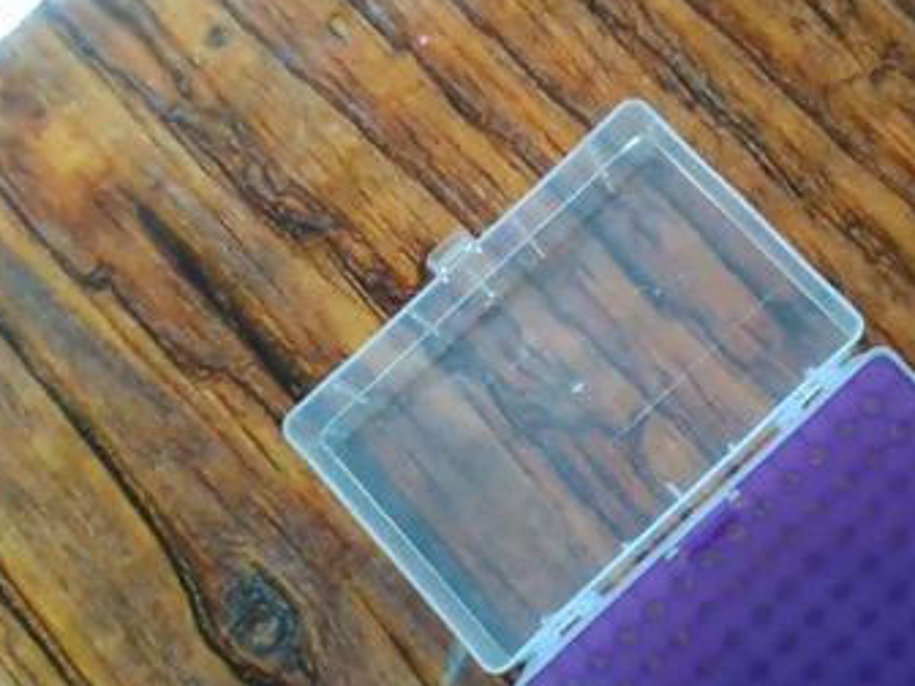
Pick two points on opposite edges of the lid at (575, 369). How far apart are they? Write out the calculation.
Real size ≈ 13.6 cm
Edges: (391, 556), (743, 199)
Apparent size = √((743 − 391)² + (556 − 199)²) = 501 px
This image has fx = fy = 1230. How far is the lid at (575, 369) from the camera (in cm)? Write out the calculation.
Distance = focal length × real size ÷ apparent size = 1230 × 13.6 ÷ 501 = 33.4 cm
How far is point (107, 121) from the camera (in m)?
0.337
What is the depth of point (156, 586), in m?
0.335
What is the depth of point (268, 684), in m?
0.334
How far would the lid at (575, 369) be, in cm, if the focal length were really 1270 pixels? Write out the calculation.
Distance = focal length × real size ÷ apparent size = 1270 × 13.6 ÷ 501 = 34.5 cm
